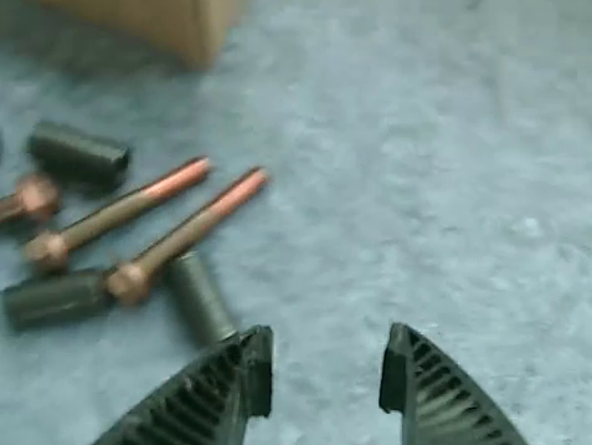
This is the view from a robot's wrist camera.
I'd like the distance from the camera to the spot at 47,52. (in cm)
23.7 cm, roughly.
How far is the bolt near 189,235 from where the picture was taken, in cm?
The camera is 21.5 cm from the bolt near 189,235.
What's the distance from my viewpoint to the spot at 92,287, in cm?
Close to 20.0 cm.
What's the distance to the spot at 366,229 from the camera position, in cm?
Roughly 23.0 cm from the viewpoint.
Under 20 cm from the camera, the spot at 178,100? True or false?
false
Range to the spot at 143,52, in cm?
Roughly 24.2 cm from the viewpoint.
